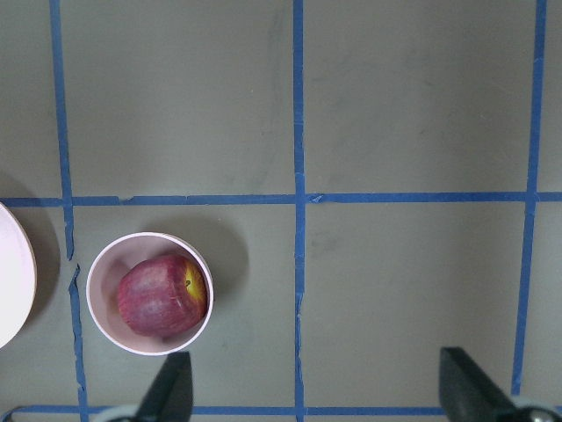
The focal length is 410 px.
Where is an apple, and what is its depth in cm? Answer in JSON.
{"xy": [162, 294], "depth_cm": 36.3}
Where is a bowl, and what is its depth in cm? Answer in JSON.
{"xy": [135, 248], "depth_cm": 41.4}
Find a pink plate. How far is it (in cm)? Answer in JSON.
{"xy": [18, 270], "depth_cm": 43.0}
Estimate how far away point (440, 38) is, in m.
0.40
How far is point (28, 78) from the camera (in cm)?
41.0
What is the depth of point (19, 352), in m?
0.45
